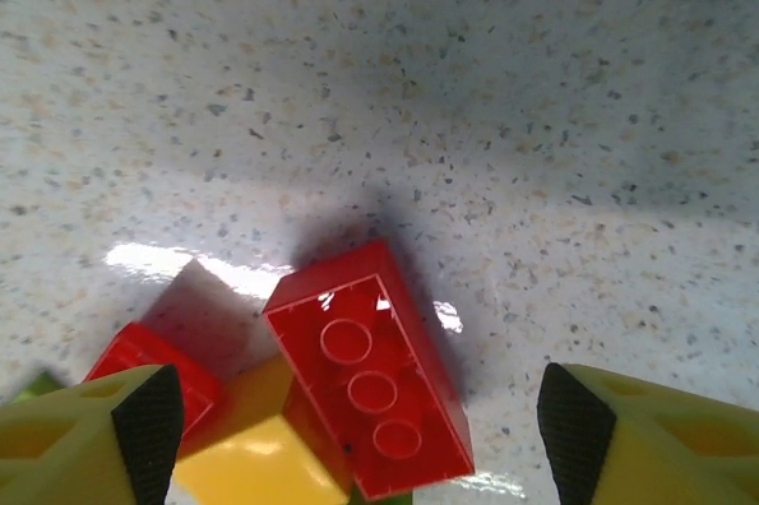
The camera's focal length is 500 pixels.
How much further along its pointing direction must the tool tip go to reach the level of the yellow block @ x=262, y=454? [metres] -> 0.016 meters.
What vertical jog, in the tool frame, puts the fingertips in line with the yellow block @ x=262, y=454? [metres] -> Down 0.040 meters.
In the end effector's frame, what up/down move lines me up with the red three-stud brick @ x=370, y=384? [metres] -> Down 0.024 meters.
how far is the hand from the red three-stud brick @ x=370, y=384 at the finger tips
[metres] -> 0.034 meters.
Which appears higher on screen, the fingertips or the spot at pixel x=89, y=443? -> The fingertips.
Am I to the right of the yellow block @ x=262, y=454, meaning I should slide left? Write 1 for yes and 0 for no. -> 1
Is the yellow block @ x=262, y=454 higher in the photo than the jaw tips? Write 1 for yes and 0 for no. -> 0.
